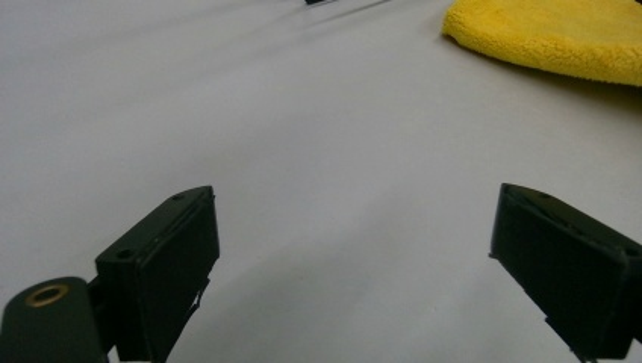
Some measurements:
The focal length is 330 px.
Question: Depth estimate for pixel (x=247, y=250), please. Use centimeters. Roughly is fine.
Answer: 14 cm

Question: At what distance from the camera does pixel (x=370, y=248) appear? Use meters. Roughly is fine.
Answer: 0.14 m

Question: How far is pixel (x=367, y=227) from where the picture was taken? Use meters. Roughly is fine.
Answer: 0.15 m

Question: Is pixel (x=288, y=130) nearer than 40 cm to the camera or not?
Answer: Yes

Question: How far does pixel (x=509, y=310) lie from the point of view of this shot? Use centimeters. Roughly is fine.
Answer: 13 cm

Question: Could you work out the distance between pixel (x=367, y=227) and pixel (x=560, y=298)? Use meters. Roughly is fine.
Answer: 0.08 m

